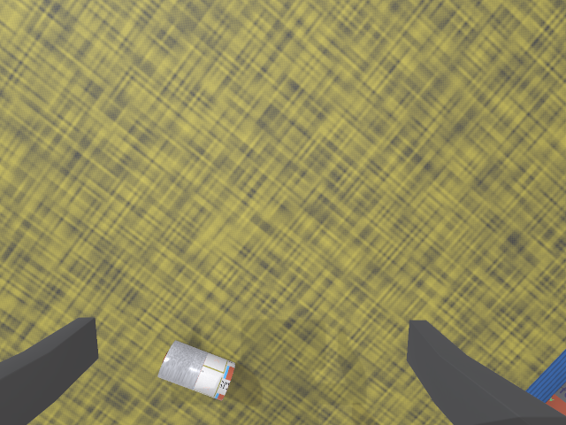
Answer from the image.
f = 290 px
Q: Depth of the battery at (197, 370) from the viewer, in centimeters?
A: 20.6 centimeters
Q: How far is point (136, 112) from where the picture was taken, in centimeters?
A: 20.7 centimeters
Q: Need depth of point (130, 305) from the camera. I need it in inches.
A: 8.8 inches
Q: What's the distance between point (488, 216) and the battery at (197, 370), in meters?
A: 0.246 meters
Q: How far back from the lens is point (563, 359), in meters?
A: 1.014 meters
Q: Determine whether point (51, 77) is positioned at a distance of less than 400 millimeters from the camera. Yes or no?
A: yes
